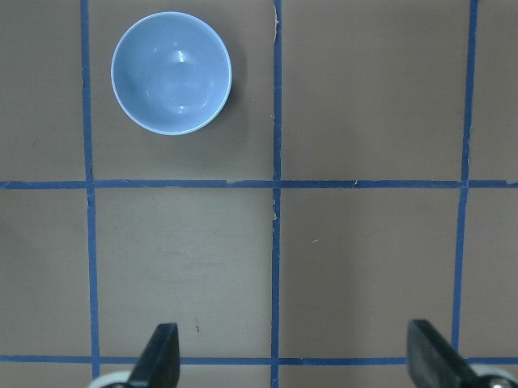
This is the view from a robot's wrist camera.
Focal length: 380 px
fingertips—the small pale powder-blue glossy bowl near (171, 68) distance? No need to be exact. Write numbers in words. -> Thirty-nine centimetres.
